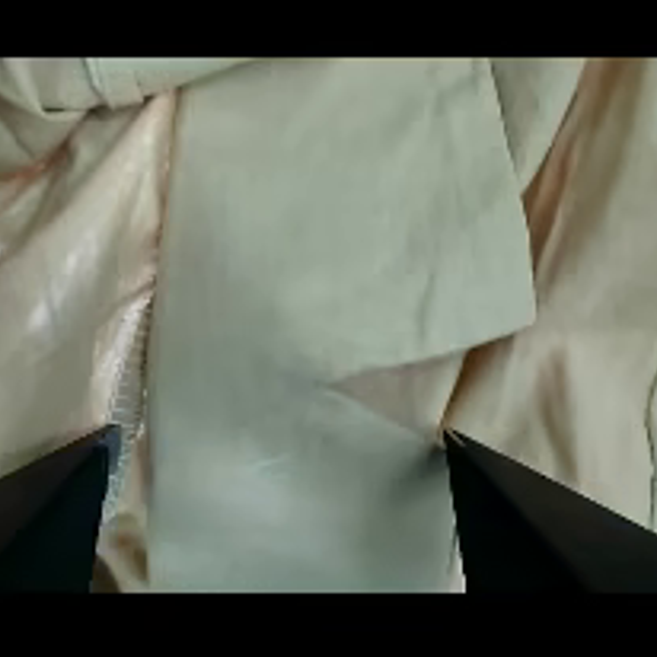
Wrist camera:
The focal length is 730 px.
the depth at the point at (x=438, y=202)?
17.5 centimeters
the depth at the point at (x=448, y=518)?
18.6 centimeters
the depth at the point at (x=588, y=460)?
18.7 centimeters
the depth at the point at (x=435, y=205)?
17.5 centimeters
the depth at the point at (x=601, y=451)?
18.7 centimeters
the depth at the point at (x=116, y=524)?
17.5 centimeters
